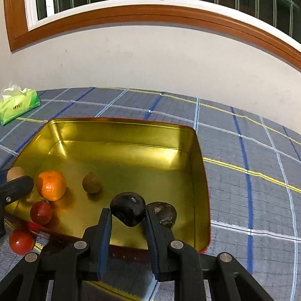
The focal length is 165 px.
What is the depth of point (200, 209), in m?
0.16
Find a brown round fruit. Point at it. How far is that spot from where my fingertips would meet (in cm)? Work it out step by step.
Where the fingertips would meet: pixel (129, 216), depth ~ 12.9 cm
Brown round fruit: pixel (92, 183), depth ~ 19.5 cm
Forward = object depth - fingertip depth = 19.5 - 12.9 = 6.6 cm
Right of the fingertips ~ -4.5 cm
Down from the fingertips ~ -2.3 cm
Straight-line distance = sqrt(forward**2 + right**2 + down**2) = sqrt(6.6**2 + (-4.5)**2 + (-2.3)**2) = 8.3 cm
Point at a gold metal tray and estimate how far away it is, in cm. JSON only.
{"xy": [118, 121], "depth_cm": 24.0}
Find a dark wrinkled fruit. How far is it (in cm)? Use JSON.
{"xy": [163, 212], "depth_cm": 15.8}
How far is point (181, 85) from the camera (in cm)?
49.9
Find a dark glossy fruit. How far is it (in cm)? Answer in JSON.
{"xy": [129, 208], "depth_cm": 11.3}
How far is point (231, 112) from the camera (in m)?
0.36
